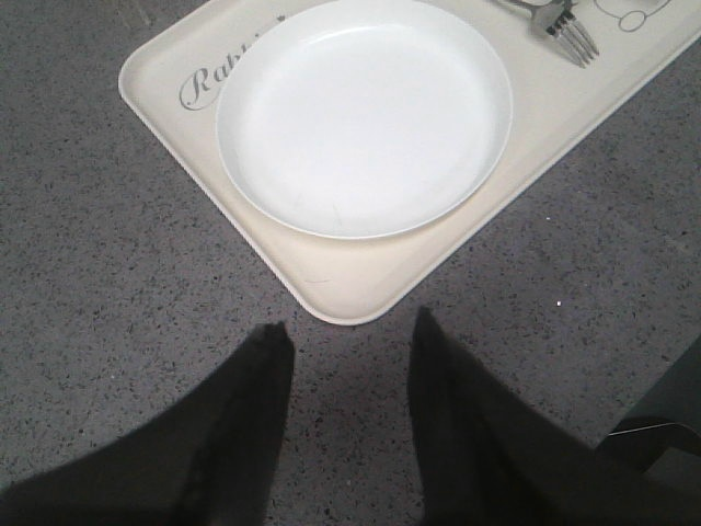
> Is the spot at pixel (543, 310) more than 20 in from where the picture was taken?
No
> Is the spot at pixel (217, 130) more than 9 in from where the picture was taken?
Yes
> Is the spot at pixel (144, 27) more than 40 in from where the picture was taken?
No
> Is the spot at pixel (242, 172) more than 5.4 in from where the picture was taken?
Yes
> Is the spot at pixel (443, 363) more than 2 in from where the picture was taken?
Yes
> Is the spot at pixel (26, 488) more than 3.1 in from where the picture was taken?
No
